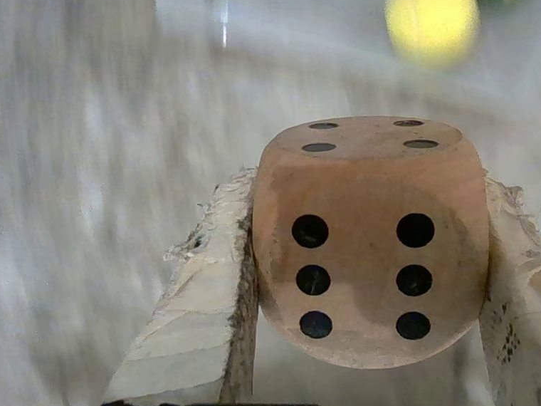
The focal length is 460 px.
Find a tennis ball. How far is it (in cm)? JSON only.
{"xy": [431, 3], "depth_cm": 31.5}
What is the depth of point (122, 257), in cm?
49.0
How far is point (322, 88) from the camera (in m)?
0.401
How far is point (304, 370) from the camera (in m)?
0.551
